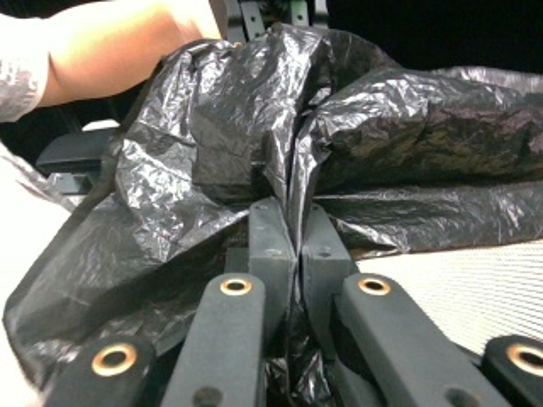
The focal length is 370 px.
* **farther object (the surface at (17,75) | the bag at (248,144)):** The surface at (17,75).
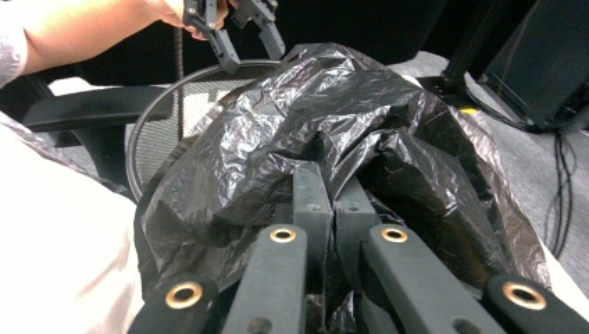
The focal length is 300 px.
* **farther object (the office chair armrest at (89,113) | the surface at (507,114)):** The surface at (507,114).
